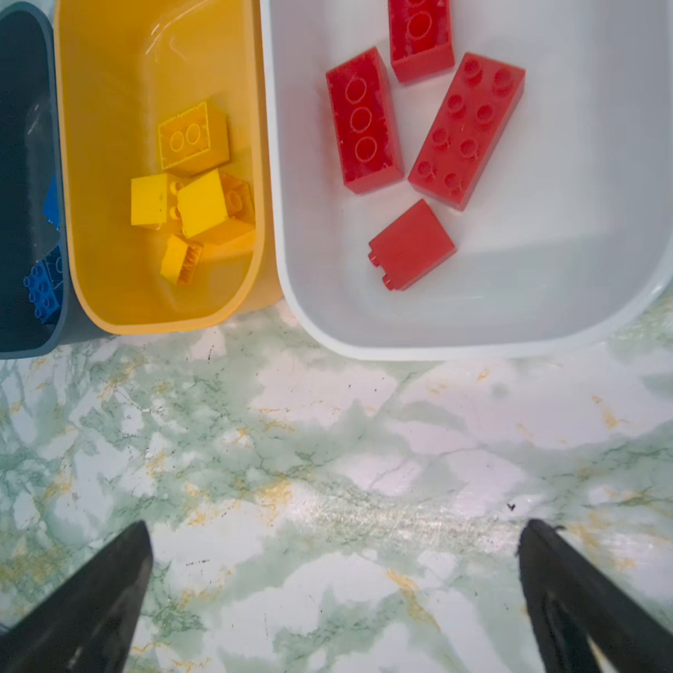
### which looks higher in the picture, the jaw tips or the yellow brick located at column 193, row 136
The yellow brick located at column 193, row 136.

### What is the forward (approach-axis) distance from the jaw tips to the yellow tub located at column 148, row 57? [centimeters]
30.3 cm.

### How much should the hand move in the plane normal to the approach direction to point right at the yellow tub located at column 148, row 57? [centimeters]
14.4 cm left and 13.4 cm up.

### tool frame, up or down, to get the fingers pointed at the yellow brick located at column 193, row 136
Up.

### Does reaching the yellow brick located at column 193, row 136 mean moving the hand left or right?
Left.

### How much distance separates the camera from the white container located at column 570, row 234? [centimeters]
19.0 cm.

